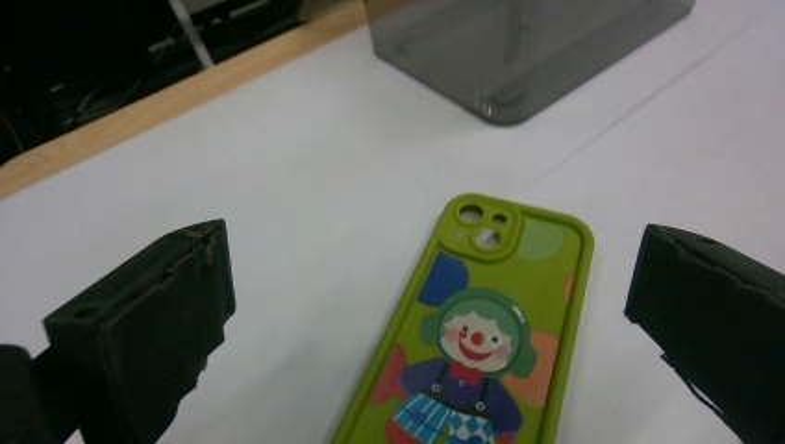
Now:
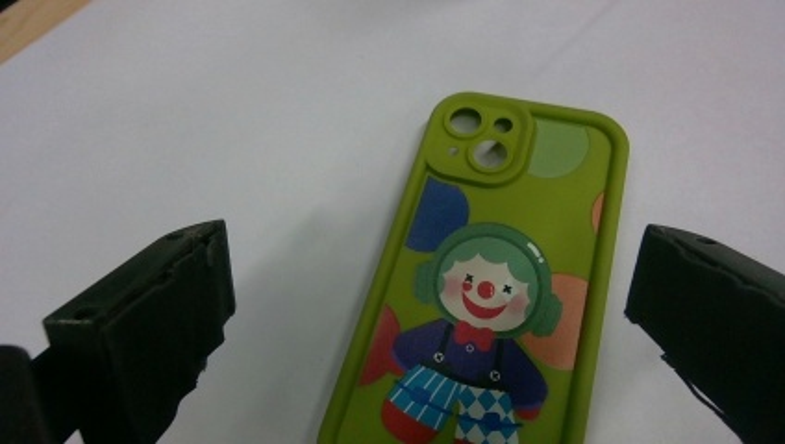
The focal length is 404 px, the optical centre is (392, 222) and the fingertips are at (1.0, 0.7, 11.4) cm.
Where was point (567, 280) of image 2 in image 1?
[542, 337]
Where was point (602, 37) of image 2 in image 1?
[579, 166]
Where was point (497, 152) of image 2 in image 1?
[494, 240]
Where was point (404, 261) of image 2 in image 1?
[415, 312]
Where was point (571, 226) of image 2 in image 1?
[547, 296]
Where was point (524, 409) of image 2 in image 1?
[502, 435]
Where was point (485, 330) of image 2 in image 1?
[475, 370]
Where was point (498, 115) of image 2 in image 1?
[496, 212]
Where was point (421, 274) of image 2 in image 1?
[427, 323]
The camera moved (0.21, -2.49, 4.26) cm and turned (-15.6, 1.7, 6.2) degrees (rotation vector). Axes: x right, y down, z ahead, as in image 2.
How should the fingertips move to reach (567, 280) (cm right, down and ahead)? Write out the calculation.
In image 1: (542, 337)
Lens distortion: small
With the camera's turn undone = (542, 337) rotated by (15.6, -1.7, -6.2) degrees = (529, 208)
Shift in y = 208 - 280 = -72 px
Pixels from centre = 208 - 222 = -14 px
Depth = (focal length * move down - pixels from centre * move ahead) / shift = (404 * (-2.49) - (-14) * 4.26) / (-72) = (-1005.96 - (-59.64)) / (-72) = -946.32 / (-72) = 13.1 cm
Right of the camera = (x - centre x) * depth / focal length = (567 - 392) * 13.1 / 404 = 5.7 cm
Down from the camera = (y - centre y) * depth / focal length = (280 - 222) * 13.1 / 404 = 1.9 cm
From the fingertips = (right, down, depth) - fingertips = (5.7, 1.9, 13.1) - (1.0, 0.7, 11.4) = (4.7, 1.2, 1.7) cm
Between the fingers? maybe
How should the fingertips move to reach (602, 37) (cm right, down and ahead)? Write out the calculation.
In image 1: (579, 166)
Lens distortion: small
With the camera's turn undone = (579, 166) rotated by (15.6, -1.7, -6.2) degrees = (566, 27)
Shift in x = 566 - 602 = -36 px
Pixels from centre = 566 - 392 = 174 px
Depth = (focal length * move right - pixels from centre * move ahead) / shift = (404 * 0.21 - 174 * 4.26) / (-36) = (84.84 - 741.24) / (-36) = -656.4 / (-36) = 18.2 cm
Right of the camera: about 9.6 cm
Down from the camera: about -8.4 cm
From the fingertips = (right, down, depth) - fingertips = (9.6, -8.4, 18.2) - (1.0, 0.7, 11.4) = (8.6, -9.1, 6.8) cm
Between the fingers? no
